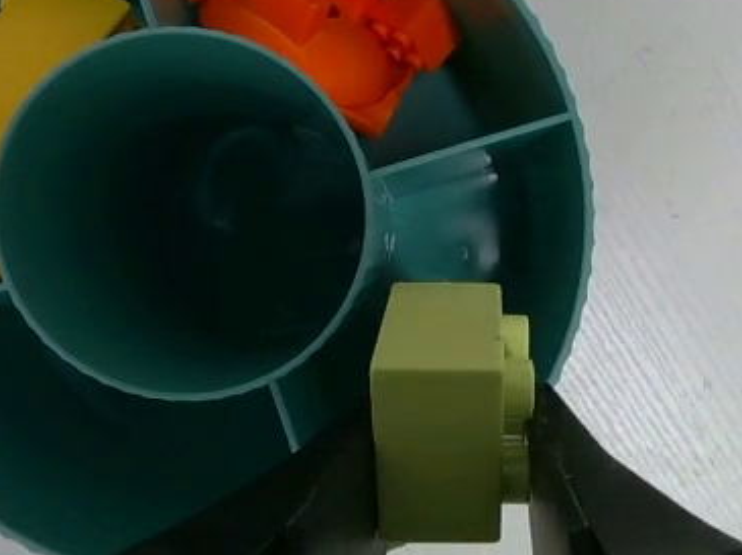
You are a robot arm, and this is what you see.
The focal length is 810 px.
Input: For the small lime green plastic brick at [440, 405] and the orange-red bricks to be equally far from the camera by moving only the orange-red bricks, should the orange-red bricks go away from the camera or toward the camera?
[a] toward the camera
[b] away from the camera
Output: a
Input: If a scanner bar swept this photo starting at its right side, which would it pass over later, the orange-red bricks or the small lime green plastic brick at [440, 405]?
[a] the orange-red bricks
[b] the small lime green plastic brick
Output: a
Input: Which way should I push the small lime green plastic brick at [440, 405] to get it closer to the orange-red bricks: right or left, from the camera's view?
[a] right
[b] left
Output: b
Input: Which statement about distance from the camera is true: the small lime green plastic brick at [440, 405] is nearer or the orange-red bricks is nearer?
[a] the small lime green plastic brick is nearer
[b] the orange-red bricks is nearer
Output: a
